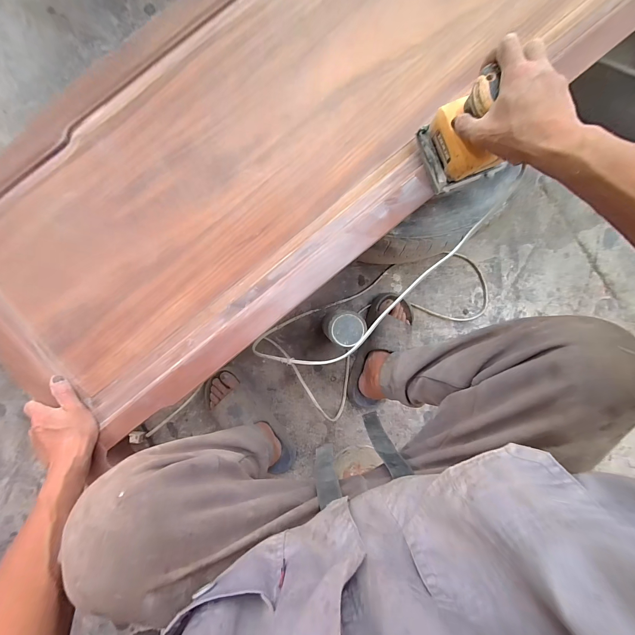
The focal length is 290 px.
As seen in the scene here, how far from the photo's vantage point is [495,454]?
0.718 ft

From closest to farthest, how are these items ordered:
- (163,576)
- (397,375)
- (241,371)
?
(163,576) < (397,375) < (241,371)

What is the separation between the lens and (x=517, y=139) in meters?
0.303

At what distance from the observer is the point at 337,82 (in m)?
0.464

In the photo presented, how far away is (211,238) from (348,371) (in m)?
0.451

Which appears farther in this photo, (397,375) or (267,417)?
(267,417)

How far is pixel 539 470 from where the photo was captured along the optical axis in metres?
0.196

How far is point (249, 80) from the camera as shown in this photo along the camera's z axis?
45.8cm

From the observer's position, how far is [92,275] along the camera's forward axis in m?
0.449

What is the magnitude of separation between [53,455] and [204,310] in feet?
0.932

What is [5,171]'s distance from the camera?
1.448 feet

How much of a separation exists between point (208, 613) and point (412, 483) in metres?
0.183

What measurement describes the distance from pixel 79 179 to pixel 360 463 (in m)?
0.733

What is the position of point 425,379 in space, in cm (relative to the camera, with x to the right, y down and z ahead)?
(18.2, 10.4, 48.4)

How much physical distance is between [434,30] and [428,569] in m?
0.715

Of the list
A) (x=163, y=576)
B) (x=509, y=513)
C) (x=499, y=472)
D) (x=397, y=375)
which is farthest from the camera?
(x=397, y=375)

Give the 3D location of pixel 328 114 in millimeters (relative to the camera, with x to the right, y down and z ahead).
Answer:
(17, -327, 464)

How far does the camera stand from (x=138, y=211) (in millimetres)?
450

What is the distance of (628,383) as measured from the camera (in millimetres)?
262

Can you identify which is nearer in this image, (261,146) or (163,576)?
(163,576)

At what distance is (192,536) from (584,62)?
34.96 inches

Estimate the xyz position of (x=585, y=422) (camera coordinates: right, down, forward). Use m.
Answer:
(0.260, 0.102, 0.280)
